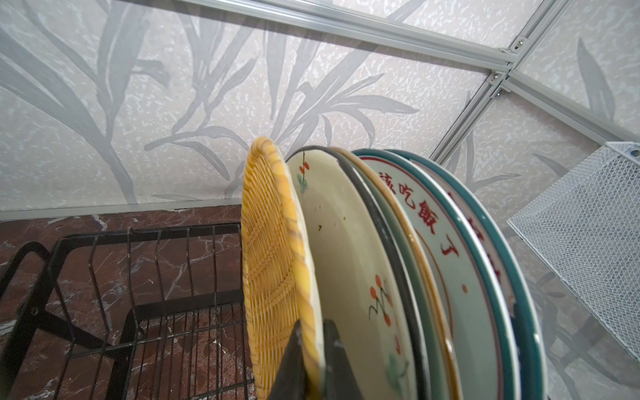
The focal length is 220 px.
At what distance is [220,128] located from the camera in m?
0.455

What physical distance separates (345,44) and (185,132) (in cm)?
33.8

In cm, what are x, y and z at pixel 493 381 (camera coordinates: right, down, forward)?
(7.0, 6.5, 8.7)

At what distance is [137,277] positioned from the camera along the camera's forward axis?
1.341 ft

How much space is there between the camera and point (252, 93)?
42.3 centimetres

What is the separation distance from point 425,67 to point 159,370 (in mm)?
711

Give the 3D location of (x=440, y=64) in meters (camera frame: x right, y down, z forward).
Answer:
(0.278, -0.279, 0.489)

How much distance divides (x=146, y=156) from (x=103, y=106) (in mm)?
101

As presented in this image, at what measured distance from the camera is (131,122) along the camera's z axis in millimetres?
399

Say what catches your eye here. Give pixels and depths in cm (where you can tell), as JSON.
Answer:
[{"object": "orange woven plate", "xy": [274, 277], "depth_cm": 16.9}, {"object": "cream floral plate", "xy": [345, 259]}]

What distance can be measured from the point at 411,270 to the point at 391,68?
1.619 ft

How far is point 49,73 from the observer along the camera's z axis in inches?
12.68

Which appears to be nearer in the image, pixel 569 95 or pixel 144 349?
pixel 144 349

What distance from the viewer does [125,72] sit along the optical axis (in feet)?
1.137

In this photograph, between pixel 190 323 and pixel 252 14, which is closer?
pixel 252 14

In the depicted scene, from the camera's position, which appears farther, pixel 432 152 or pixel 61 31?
pixel 432 152

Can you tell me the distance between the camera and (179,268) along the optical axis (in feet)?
1.430

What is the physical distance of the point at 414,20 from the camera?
1.345 feet
